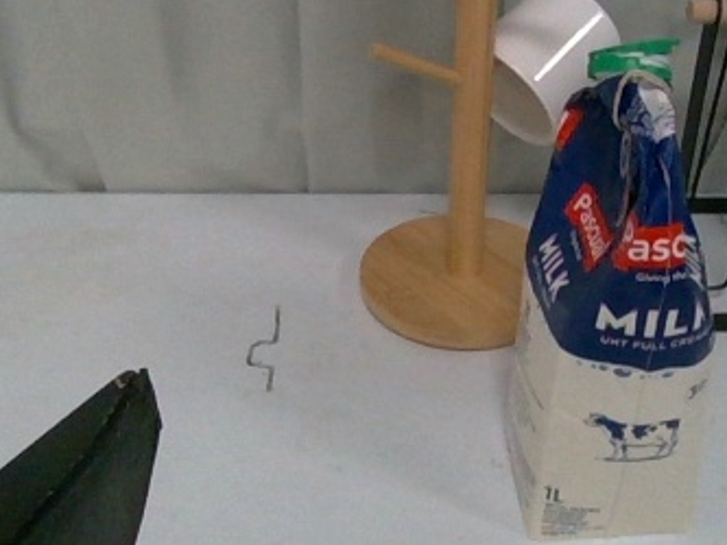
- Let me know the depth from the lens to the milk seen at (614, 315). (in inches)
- 12.3 in
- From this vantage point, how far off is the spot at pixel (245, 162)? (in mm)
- 609 mm
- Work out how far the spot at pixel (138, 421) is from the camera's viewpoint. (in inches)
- 3.9 in
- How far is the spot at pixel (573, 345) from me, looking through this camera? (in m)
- 0.329 m
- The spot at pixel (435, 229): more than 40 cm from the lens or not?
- yes
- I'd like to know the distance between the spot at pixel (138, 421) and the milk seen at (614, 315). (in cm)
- 24.2 cm
